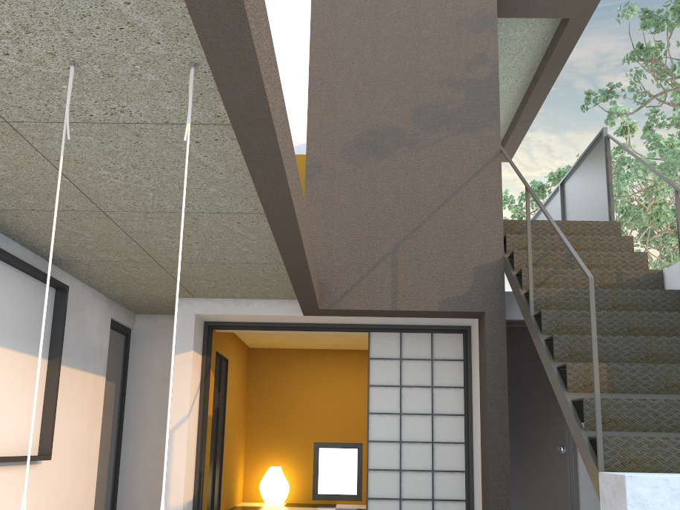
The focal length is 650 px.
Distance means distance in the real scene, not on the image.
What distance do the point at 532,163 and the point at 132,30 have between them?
17.7m

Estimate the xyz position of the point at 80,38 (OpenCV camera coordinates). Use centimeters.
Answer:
(-84, -70, 221)

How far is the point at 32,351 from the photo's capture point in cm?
453

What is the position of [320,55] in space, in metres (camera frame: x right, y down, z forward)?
(-0.18, -1.83, 6.26)

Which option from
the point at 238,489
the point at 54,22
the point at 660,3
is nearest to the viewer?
the point at 54,22

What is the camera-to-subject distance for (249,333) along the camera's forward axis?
25.8 ft

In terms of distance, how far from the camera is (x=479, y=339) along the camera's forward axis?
5746mm

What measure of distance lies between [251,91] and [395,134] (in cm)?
393

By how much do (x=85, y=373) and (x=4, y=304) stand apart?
4.75 feet

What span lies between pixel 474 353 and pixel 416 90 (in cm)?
247

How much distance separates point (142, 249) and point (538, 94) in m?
5.48

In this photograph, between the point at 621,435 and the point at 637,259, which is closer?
the point at 621,435

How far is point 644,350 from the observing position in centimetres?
423

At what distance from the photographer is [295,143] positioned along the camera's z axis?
32.3ft

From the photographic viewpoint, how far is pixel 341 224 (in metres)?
5.79

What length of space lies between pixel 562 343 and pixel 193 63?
302 cm

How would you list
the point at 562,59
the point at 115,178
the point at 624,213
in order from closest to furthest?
1. the point at 115,178
2. the point at 562,59
3. the point at 624,213

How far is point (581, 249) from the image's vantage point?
18.7 feet

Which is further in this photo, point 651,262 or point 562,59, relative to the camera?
point 651,262

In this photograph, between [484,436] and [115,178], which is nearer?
[115,178]

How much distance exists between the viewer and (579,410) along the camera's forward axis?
3.86 meters

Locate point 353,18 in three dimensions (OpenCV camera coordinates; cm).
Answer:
(13, -220, 636)

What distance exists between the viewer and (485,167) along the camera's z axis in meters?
5.92
